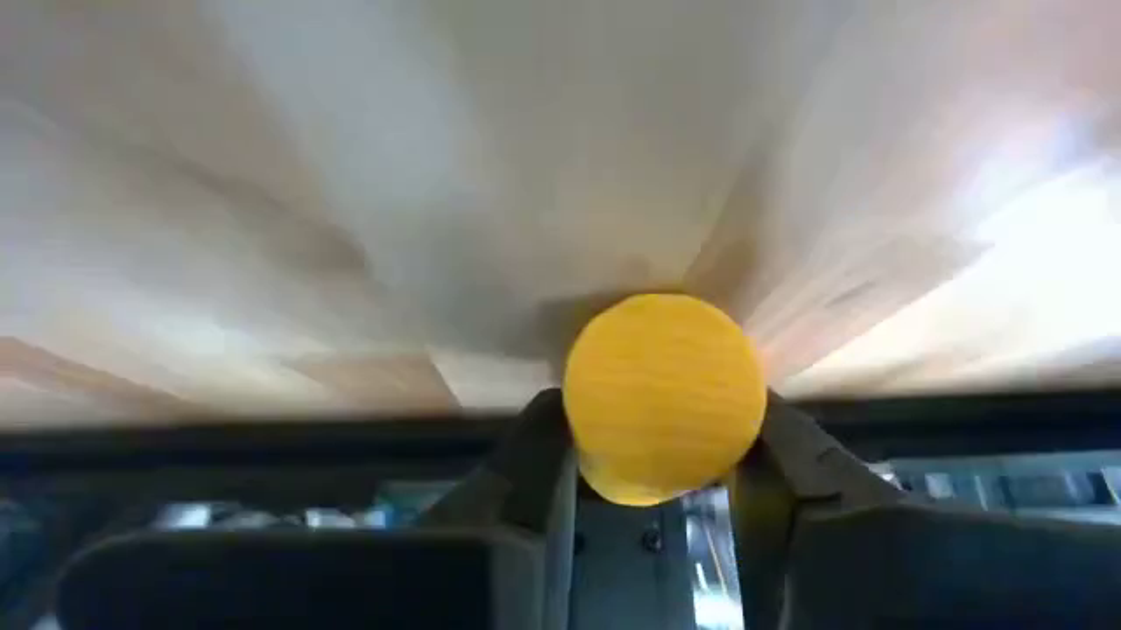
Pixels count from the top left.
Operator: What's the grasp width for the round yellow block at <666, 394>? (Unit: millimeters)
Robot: 30 millimeters.
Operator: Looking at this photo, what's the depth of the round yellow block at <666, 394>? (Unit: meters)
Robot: 0.084 meters.
